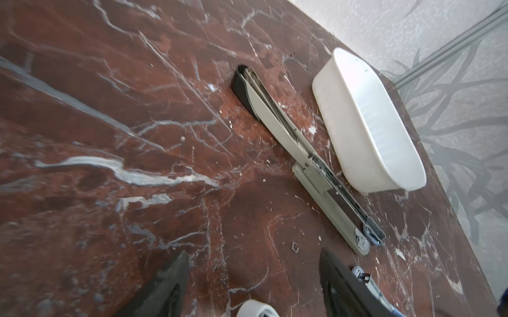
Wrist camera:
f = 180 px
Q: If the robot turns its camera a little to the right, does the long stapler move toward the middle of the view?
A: yes
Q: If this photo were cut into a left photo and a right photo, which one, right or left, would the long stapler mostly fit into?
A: right
